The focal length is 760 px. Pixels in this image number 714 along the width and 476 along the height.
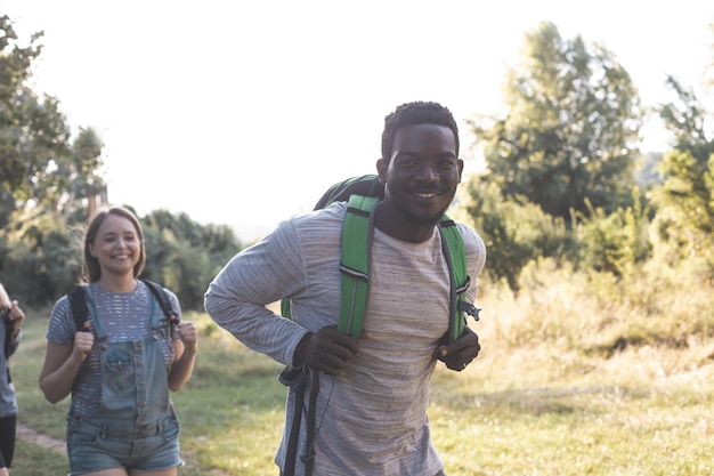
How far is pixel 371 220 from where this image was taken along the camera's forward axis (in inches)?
100

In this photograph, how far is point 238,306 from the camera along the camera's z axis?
260 centimetres

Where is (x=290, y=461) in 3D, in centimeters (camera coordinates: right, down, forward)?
(-23, 75, 256)

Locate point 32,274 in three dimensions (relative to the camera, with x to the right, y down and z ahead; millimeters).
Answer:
(-14677, 1651, 34281)

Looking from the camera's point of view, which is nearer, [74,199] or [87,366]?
[87,366]

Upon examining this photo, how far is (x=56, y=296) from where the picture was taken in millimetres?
34094

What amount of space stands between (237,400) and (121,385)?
8.31m

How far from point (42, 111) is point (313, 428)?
8357 mm

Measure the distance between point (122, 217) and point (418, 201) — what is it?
2.35m

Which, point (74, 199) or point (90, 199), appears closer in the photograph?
point (90, 199)

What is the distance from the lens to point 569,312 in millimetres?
13273

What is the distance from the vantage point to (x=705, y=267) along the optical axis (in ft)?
42.2

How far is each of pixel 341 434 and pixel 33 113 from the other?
330 inches

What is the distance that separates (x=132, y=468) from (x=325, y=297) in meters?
1.94

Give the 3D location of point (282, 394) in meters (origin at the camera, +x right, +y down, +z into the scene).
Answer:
(-1.20, 2.51, 12.17)

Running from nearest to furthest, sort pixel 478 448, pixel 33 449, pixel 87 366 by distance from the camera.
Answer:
pixel 87 366
pixel 478 448
pixel 33 449

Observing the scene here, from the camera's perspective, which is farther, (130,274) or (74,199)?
(74,199)

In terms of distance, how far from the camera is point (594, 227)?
54.7 feet

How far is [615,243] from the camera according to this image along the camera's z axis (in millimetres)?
16078

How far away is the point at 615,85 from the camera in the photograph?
121 feet

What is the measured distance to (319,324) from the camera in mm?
2574

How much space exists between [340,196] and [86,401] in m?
1.90

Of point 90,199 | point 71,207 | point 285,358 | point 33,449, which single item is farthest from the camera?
point 71,207
